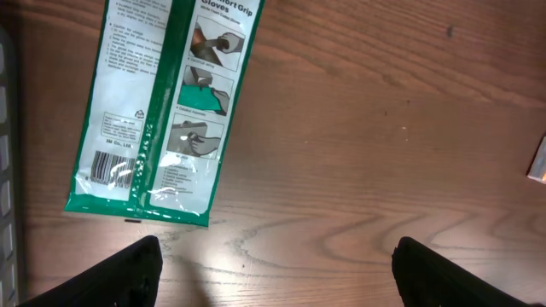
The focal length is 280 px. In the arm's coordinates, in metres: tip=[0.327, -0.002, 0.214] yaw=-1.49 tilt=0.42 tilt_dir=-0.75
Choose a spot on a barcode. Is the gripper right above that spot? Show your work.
Barcode: at (113, 166)
Spot straight below the gripper: (211, 151)
Error right in the picture ≈ -0.093 m
Error up in the picture ≈ -0.011 m
Picture right, in the arm's axes = (cos(yaw), sin(yaw)) = (cos(-1.49), sin(-1.49)) = (0.081, -0.997)
Picture up, in the arm's axes = (-sin(yaw), cos(yaw)) = (0.997, 0.081)
Move = error right × picture right + error up × picture up = -0.093 × (0.081, -0.997) + (-0.011) × (0.997, 0.081) = (-0.018, 0.092) m
Target = tip + move = (0.327, -0.002) + (-0.018, 0.092) = (0.309, 0.090) m
Length of the move = √((-0.018)² + 0.092²) = 0.094 m
Lined up (within 0.02 m)? 0.094 ≥ 0.02, so no
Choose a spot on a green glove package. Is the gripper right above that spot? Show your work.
Green glove package: at (175, 43)
Spot straight below the gripper: (211, 151)
Error right in the picture ≈ -0.030 m
Error up in the picture ≈ 0.107 m
Picture right, in the arm's axes = (cos(yaw), sin(yaw)) = (cos(-1.49), sin(-1.49)) = (0.081, -0.997)
Picture up, in the arm's axes = (-sin(yaw), cos(yaw)) = (0.997, 0.081)
Move = error right × picture right + error up × picture up = -0.030 × (0.081, -0.997) + 0.107 × (0.997, 0.081) = (0.104, 0.039) m
Target = tip + move = (0.327, -0.002) + (0.104, 0.039) = (0.431, 0.037) m
Length of the move = √(0.104² + 0.039²) = 0.111 m
Lined up (within 0.02 m)? 0.111 ≥ 0.02, so no
